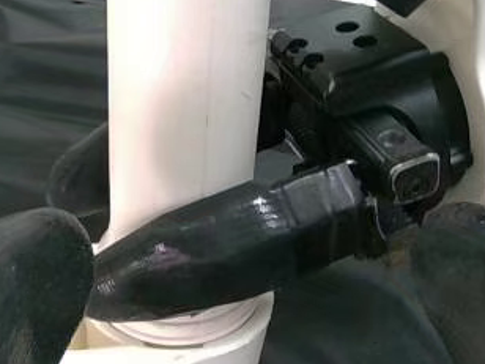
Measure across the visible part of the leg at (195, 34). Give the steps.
Actual size ≈ 3.7 cm
Edges: (108, 32), (264, 36)
Size in pixels = √((264 - 108)² + (36 - 32)²) = 156 px
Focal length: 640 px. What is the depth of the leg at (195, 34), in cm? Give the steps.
Distance from the camera = focal length × actual size / size in pixels = 640 × 3.7 / 156 = 15.2 cm
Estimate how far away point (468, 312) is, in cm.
8.5
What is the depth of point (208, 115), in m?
0.148
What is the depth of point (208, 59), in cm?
14.3
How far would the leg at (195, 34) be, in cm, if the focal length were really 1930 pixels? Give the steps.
Distance from the camera = focal length × actual size / size in pixels = 1930 × 3.7 / 156 = 45.8 cm
